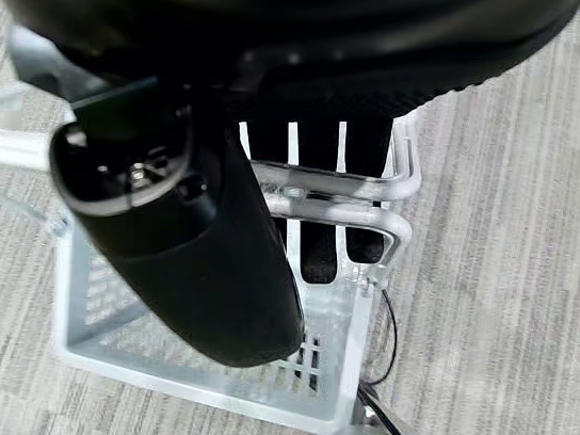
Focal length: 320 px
What's the depth of the spot at pixel (250, 99) in this frame? -> It's about 0.065 meters away.
whether the spot at pixel (430, 98) is farther from the viewer than the spot at pixel (106, 339) -> no
Which is farther from the spot the photo was taken from, the spot at pixel (308, 186) or the spot at pixel (495, 202)? -> The spot at pixel (495, 202) is the farther one.
Which has the lower depth value, the spot at pixel (114, 356) or the spot at pixel (431, 158)? -> It looks like the spot at pixel (114, 356) is nearer.
Estimate how far the spot at pixel (495, 202) lies from the spot at pixel (106, 339) in the physical scene. -> It's about 0.684 meters.
Say how far the spot at pixel (250, 99) is from the spot at pixel (430, 98). -> ~0.040 meters
